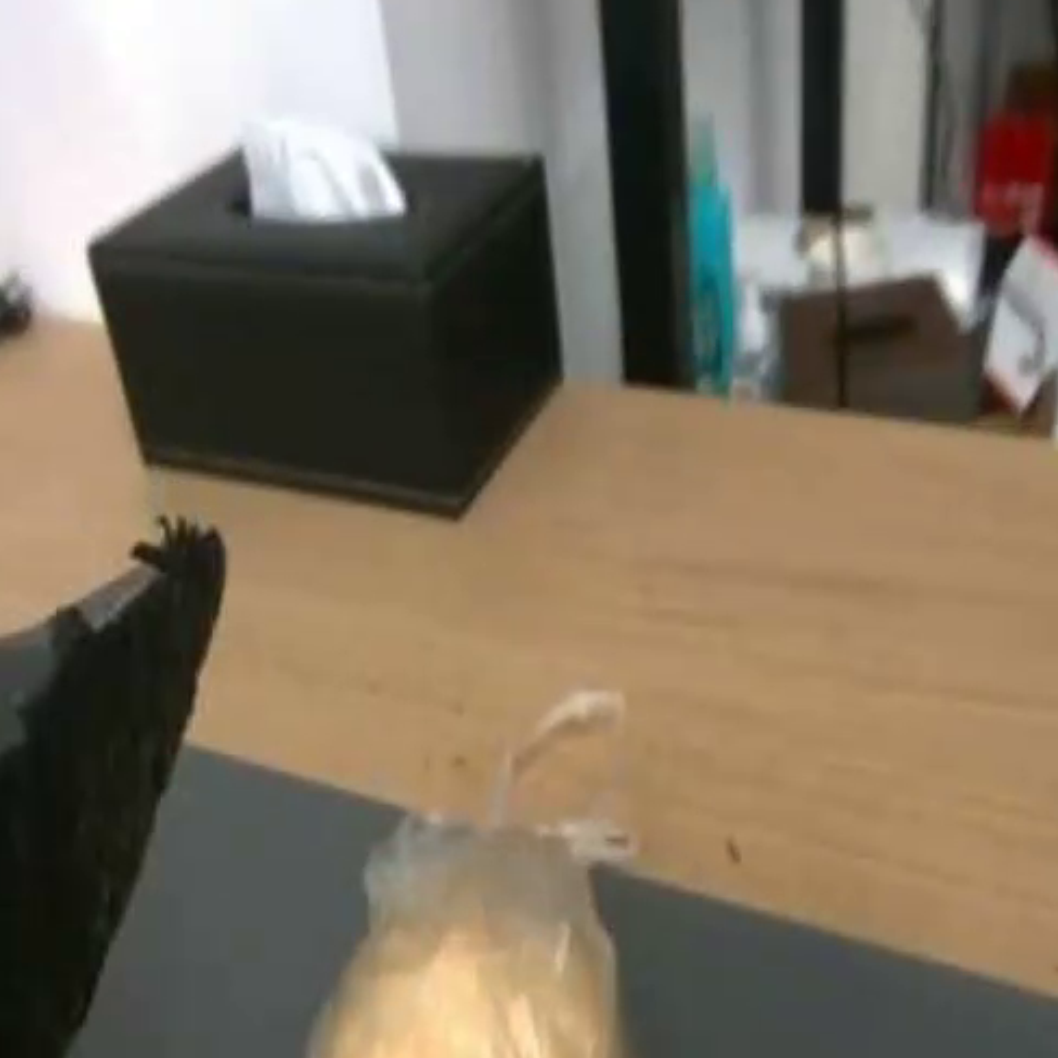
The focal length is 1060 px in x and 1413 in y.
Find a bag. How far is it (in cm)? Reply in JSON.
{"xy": [471, 1043], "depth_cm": 23.5}
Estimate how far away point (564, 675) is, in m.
0.403
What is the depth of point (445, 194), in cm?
50.0
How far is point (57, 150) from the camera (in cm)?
66.2
